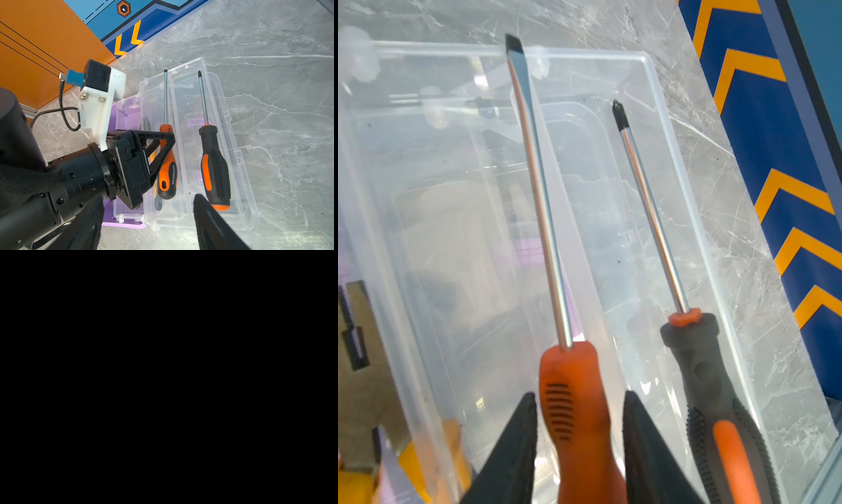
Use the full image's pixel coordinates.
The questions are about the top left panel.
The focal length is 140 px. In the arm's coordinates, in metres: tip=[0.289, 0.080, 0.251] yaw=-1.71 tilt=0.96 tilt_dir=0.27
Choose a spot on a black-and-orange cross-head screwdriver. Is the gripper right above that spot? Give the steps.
Black-and-orange cross-head screwdriver: pixel (215, 169)
Going straight down, the gripper lands at: (204, 187)
Error right in the image ≈ 0.037 m
Error up in the image ≈ 0.024 m
Image right, in the arm's axes = (cos(yaw), sin(yaw)) = (cos(-1.71), sin(-1.71)) = (-0.139, -0.990)
Image up, in the arm's axes = (-sin(yaw), cos(yaw)) = (0.990, -0.139)
Move = error right × image right + error up × image up = 0.037 × (-0.139, -0.990) + 0.024 × (0.990, -0.139) = (0.019, -0.040) m
Goal = tip + move = (0.289, 0.080) + (0.019, -0.040) = (0.308, 0.040) m
Length of the move = √(0.019² + (-0.040)²) = 0.044 m
Lined up (within 0.02 m)? 0.044 ≥ 0.02, so no
